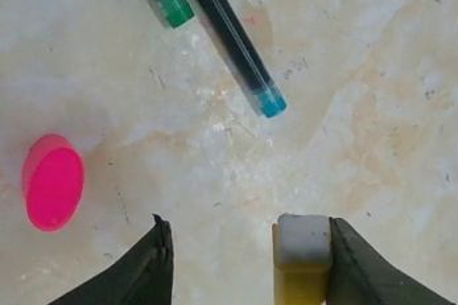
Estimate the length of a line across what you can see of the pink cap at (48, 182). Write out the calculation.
True size ≈ 1.7 cm
Edges: (23, 182), (83, 182)
Size in pixels = 83 - 23 = 60 px
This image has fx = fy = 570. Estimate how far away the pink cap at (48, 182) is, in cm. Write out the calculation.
Distance = focal length * true size / size in pixels = 570 * 1.7 / 60 = 16.1 cm
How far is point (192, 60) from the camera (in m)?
0.209
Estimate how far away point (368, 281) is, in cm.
9.8
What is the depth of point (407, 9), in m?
0.244
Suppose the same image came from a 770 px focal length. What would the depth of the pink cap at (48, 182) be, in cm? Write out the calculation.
Distance = focal length * true size / size in pixels = 770 * 1.7 / 60 = 21.8 cm
